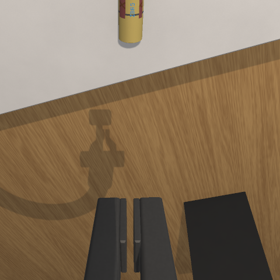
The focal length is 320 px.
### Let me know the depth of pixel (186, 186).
approx. 1.40 m

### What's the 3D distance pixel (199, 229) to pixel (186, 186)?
approx. 0.19 m

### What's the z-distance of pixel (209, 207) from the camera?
approx. 1.41 m

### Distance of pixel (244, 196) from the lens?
approx. 1.40 m

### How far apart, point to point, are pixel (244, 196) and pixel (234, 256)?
approx. 0.28 m

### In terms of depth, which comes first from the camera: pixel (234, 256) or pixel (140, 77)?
pixel (140, 77)

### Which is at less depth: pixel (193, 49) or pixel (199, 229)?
pixel (193, 49)

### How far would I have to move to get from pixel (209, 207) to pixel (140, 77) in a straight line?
approx. 0.68 m

